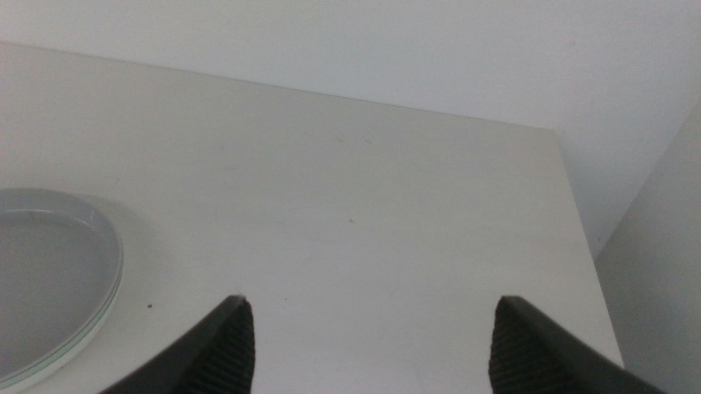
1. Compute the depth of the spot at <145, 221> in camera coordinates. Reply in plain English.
About 44.0 centimeters.
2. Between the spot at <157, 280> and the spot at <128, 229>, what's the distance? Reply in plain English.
~6.6 centimeters
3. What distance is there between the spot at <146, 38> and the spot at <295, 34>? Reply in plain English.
I'd say 19.2 centimeters.
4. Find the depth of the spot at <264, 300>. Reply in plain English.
Maybe 38.7 centimeters.
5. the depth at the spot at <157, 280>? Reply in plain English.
It's about 39.4 centimeters away.
